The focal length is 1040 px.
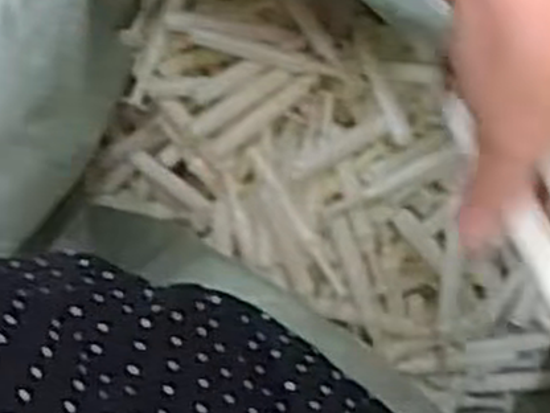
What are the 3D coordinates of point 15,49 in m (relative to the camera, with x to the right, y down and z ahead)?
(-0.159, -0.096, 0.676)

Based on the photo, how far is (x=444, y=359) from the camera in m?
0.802

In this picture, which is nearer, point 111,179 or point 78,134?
point 78,134

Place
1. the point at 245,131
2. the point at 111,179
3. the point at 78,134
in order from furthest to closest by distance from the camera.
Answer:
the point at 111,179 → the point at 245,131 → the point at 78,134

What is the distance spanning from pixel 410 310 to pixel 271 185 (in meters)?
0.154

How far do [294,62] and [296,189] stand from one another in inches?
3.64

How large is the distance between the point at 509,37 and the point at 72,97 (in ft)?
1.496

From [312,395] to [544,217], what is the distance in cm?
14.7

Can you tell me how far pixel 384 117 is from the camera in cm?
75.3

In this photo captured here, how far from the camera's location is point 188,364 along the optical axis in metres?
0.412

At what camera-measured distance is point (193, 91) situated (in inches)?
31.00

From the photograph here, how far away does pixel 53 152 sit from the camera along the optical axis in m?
0.686

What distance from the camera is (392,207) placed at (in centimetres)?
76.2

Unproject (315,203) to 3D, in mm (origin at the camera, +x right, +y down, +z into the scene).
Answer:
(30, -2, 762)

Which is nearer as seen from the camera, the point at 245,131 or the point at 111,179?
the point at 245,131

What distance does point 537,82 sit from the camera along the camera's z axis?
0.274 metres

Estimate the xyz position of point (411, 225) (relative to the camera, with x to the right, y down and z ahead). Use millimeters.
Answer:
(102, 14, 769)

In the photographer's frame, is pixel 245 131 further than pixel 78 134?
Yes

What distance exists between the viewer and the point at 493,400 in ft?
2.624

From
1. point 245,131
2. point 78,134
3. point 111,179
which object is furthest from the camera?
point 111,179

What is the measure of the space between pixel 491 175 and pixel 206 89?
492mm

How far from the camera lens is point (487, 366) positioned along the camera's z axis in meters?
0.805

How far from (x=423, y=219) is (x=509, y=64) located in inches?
19.52
